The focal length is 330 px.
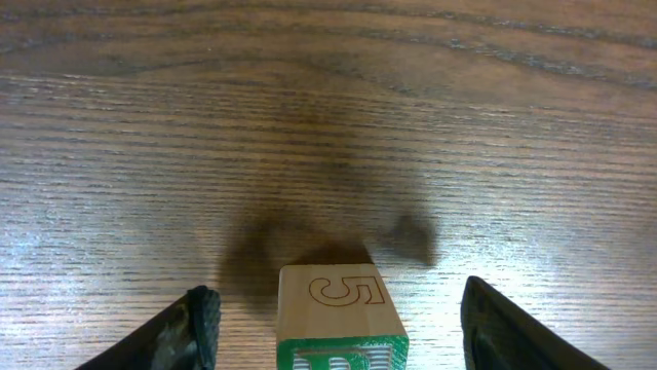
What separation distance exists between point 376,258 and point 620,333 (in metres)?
0.104

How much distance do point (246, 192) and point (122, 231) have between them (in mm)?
37

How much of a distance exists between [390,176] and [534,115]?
0.147 feet

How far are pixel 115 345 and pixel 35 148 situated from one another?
2.24 inches

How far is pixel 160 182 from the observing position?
0.090m

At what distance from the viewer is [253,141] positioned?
0.089m

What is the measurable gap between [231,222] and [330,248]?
0.099 feet

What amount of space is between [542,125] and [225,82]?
89 mm

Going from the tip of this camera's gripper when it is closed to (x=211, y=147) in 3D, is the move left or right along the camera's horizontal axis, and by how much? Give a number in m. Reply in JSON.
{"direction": "left", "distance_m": 0.030}

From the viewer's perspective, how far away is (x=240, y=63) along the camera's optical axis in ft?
0.272

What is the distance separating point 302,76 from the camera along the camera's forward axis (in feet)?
0.280

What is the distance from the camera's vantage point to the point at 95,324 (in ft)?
0.334

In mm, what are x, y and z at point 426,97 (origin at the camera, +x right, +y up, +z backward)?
(26, 24, -90)

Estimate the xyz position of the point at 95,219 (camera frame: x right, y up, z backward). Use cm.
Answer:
(-6.5, -0.9, -9.1)

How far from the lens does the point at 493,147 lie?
9.7cm

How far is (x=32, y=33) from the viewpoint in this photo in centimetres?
7.6

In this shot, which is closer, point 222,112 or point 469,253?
point 222,112

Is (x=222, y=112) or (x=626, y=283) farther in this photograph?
(x=626, y=283)

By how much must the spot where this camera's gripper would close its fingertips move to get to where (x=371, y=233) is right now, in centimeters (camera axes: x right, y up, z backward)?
(1.4, 1.9, -0.6)

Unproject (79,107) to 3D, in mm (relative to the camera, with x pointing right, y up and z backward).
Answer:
(-62, 19, -82)

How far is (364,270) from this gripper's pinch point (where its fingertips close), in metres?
0.015

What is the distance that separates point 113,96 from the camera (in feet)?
0.270

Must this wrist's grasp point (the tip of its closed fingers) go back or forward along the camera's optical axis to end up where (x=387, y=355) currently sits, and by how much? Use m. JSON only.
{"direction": "back", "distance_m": 0.018}

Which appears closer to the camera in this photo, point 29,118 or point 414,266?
point 29,118

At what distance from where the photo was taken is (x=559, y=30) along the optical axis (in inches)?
3.47
